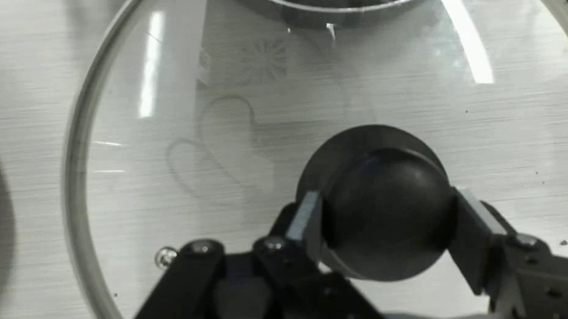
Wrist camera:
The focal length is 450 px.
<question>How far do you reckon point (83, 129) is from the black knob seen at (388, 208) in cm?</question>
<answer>roughly 13.4 centimetres</answer>
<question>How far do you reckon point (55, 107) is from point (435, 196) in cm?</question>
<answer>roughly 32.9 centimetres</answer>
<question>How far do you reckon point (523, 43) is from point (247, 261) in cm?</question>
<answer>roughly 33.6 centimetres</answer>
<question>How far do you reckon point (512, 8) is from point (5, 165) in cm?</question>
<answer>roughly 43.2 centimetres</answer>
